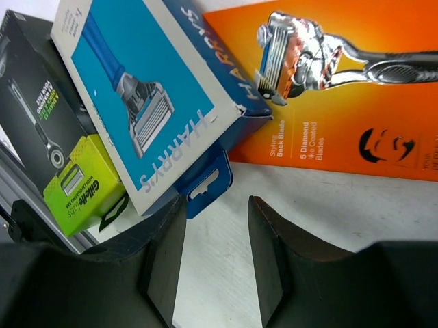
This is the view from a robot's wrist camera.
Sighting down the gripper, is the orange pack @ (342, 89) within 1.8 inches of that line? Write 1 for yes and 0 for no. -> 0
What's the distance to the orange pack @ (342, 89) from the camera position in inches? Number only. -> 5.8
